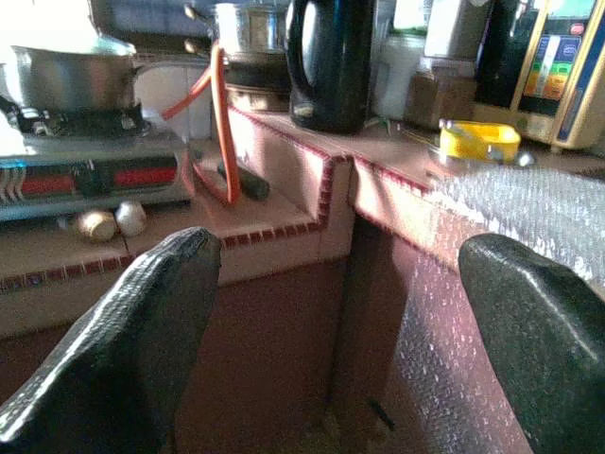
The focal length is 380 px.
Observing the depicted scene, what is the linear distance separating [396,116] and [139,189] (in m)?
0.59

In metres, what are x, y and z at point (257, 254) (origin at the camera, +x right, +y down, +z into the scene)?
(-0.066, 0.052, 0.553)

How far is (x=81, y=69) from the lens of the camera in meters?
0.57

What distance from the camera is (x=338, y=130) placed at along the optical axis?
0.69m

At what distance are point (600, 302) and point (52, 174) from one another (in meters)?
0.57

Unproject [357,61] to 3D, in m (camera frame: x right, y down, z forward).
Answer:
(0.095, -0.273, 0.662)

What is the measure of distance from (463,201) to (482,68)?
50.2 cm

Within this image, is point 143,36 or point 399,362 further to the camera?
point 143,36

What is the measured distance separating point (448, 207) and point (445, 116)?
413 millimetres

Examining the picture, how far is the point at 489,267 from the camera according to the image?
89 mm

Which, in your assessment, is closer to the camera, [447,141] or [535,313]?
[535,313]

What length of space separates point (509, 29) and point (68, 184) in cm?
80.4

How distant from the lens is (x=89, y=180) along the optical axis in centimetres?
50.8

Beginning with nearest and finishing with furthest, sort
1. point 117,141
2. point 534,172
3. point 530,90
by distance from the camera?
1. point 534,172
2. point 117,141
3. point 530,90

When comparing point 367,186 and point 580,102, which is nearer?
point 367,186

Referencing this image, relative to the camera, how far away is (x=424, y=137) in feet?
2.42

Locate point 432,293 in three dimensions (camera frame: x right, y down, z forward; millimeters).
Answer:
(160, 92, 468)

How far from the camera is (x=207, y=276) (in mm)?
93

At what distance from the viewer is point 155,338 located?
0.06 metres

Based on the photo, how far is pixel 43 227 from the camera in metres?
0.50

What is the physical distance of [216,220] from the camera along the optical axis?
0.57 meters

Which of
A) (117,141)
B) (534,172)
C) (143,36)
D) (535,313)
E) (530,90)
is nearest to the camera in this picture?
(535,313)

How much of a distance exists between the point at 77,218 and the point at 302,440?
71.3 centimetres
